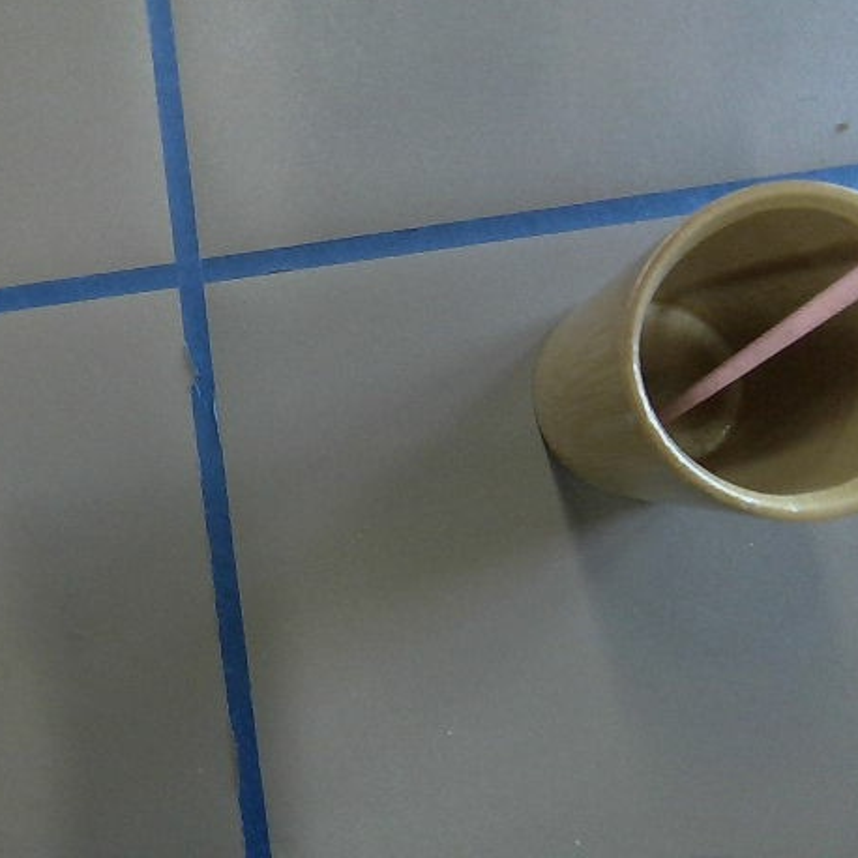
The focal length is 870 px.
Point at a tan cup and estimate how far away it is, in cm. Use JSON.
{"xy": [823, 435], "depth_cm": 25.9}
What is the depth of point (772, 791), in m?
0.329
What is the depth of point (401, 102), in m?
0.349
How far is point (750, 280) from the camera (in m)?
0.278
